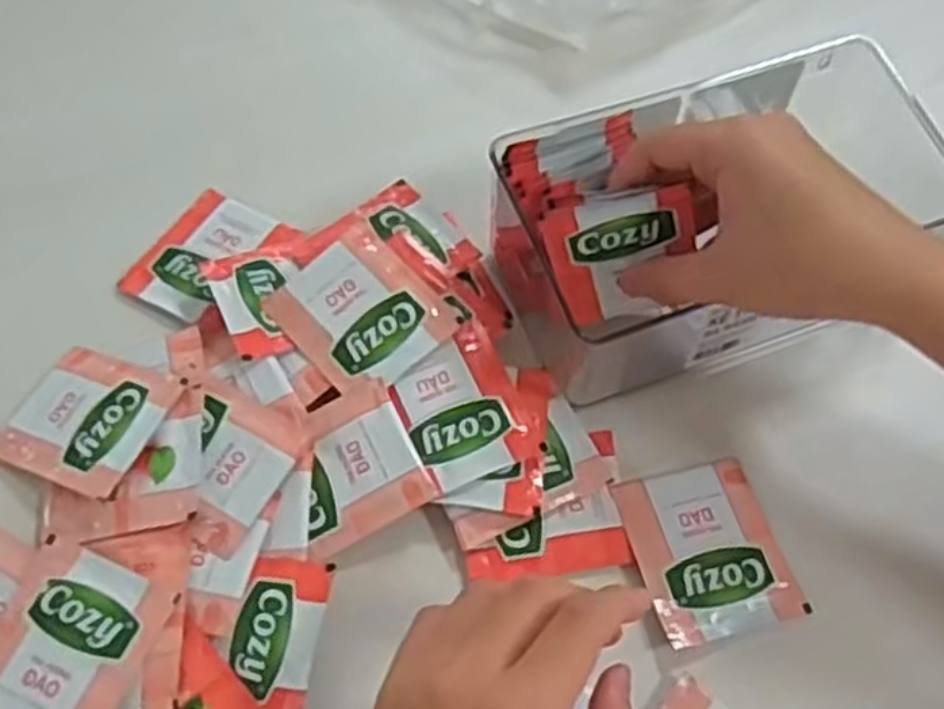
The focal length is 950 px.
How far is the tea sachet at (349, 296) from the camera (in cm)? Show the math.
Edges: (310, 259), (408, 370)
Physical size ≈ 7.0 cm
Size in pixels = √((408 − 310)² + (370 − 259)²) = 148 px
Distance = focal length × physical size ÷ size in pixels = 950 × 7.0 ÷ 148 = 44.9 cm
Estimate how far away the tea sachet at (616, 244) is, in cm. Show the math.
Edges: (547, 258), (696, 232)
Physical size ≈ 6.9 cm
Size in pixels = √((696 − 547)² + (258 − 232)²) = 151 px
Distance = focal length × physical size ÷ size in pixels = 950 × 6.9 ÷ 151 = 43.4 cm
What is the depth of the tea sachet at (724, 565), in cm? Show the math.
Edges: (680, 469), (742, 633)
Physical size ≈ 7.6 cm
Size in pixels = √((742 − 680)² + (633 − 469)²) = 175 px
Distance = focal length × physical size ÷ size in pixels = 950 × 7.6 ÷ 175 = 41.3 cm
